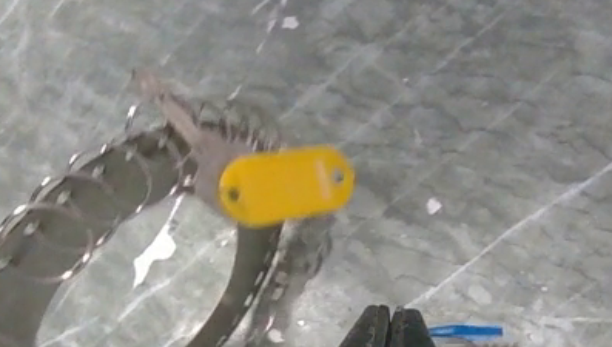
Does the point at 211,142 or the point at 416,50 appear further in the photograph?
the point at 416,50

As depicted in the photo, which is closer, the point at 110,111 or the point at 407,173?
the point at 407,173

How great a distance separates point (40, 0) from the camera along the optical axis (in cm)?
41.9

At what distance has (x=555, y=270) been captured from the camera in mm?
236

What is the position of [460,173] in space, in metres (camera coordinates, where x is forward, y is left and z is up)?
(0.263, -0.062, 0.000)

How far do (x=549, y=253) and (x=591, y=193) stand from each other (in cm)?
2.7

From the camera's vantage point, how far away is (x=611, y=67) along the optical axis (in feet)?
0.771

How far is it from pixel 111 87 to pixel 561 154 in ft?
0.794

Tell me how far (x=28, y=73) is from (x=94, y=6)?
6.0 centimetres

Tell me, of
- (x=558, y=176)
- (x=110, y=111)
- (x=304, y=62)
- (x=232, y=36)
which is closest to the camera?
(x=558, y=176)

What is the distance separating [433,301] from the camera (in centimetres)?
26.1

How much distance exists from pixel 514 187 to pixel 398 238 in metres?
0.053

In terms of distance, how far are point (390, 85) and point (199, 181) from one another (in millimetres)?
105

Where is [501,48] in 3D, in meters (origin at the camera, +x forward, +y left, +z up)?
(0.260, -0.077, 0.049)

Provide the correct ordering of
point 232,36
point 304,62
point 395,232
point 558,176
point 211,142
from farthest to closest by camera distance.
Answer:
point 232,36
point 304,62
point 395,232
point 558,176
point 211,142

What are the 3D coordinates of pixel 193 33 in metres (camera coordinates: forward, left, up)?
(0.351, 0.053, 0.068)

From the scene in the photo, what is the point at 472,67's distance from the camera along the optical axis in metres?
0.266

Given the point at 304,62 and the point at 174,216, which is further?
the point at 174,216

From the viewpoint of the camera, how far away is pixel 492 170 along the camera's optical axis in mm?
255

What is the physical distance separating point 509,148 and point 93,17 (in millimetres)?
248

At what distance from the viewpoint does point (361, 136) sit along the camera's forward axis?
29.0 cm

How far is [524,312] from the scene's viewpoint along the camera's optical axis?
0.240 m

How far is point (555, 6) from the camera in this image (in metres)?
0.250
